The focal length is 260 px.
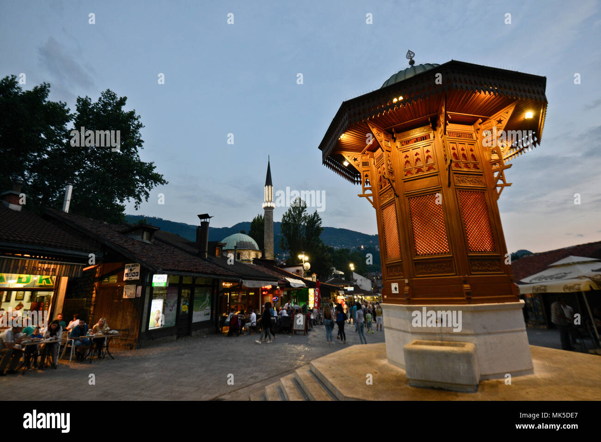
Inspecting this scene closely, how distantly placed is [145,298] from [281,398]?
921 centimetres

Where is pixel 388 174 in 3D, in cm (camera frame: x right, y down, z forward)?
(219, -117, 638)

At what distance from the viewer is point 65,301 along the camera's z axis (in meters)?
13.0

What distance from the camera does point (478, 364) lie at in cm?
455

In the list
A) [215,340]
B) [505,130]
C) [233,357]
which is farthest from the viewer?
[215,340]

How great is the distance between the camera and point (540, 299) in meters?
16.5

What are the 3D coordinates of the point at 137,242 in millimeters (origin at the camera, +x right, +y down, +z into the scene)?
(-8817, 1185, 13797)

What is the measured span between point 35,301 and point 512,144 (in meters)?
18.8

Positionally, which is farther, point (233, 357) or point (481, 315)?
point (233, 357)

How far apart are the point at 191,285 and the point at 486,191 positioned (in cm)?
1413

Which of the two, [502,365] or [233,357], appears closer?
[502,365]

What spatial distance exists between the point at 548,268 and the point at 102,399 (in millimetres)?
14926

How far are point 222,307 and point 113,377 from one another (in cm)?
1053

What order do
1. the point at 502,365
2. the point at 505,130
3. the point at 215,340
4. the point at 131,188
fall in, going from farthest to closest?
1. the point at 131,188
2. the point at 215,340
3. the point at 505,130
4. the point at 502,365

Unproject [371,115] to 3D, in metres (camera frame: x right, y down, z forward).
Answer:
(1.66, -2.48, 6.00)

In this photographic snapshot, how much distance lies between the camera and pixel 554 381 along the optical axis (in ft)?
14.1

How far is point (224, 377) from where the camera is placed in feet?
22.1

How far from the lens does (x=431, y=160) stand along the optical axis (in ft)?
19.7

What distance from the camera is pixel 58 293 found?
37.3 feet

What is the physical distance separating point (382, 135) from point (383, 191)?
1.44 metres

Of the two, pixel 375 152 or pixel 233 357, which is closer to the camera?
pixel 375 152

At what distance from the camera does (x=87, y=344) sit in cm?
880

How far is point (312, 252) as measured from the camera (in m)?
44.9
